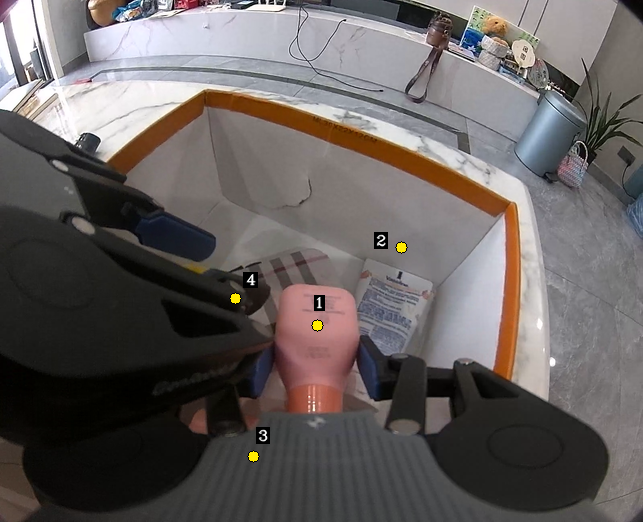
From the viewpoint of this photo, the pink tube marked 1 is 13.4 cm away.
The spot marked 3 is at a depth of 5.0 cm.
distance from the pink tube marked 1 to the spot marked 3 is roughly 8.5 cm
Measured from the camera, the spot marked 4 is 9.4 cm away.
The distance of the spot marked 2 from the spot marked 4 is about 14.9 cm.
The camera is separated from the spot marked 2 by 21.2 cm.
